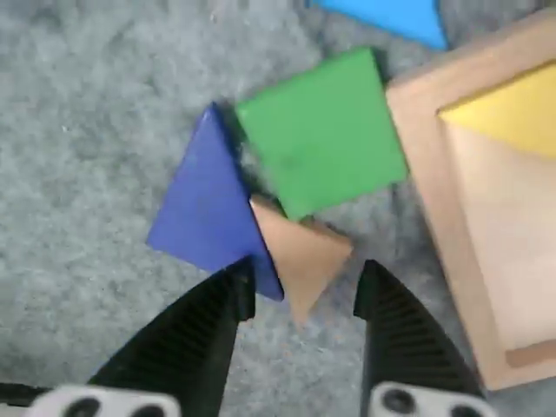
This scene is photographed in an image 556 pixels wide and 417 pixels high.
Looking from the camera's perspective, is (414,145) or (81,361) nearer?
(414,145)

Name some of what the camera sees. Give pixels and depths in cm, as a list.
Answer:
- tray (430, 191): 11.2 cm

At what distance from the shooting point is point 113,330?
14.9 centimetres

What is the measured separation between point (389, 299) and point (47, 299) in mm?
118

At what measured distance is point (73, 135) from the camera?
0.374ft

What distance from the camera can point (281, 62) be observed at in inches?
4.08

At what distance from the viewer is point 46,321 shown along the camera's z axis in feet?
0.48

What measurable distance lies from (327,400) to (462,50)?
138 mm

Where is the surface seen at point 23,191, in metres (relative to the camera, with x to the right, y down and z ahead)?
(-0.077, -0.004, 0.123)

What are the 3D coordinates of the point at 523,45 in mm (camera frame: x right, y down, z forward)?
(59, -37, 93)

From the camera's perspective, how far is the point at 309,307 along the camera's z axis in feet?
0.43

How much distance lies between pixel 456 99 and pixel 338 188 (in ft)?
0.12

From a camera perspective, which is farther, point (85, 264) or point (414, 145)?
point (85, 264)

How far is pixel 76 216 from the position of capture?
12.6cm

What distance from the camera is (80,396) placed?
70mm

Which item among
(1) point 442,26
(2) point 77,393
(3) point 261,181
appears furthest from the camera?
(3) point 261,181

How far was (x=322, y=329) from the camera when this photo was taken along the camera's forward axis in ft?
0.48

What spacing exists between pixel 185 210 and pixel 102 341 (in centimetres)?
7.3
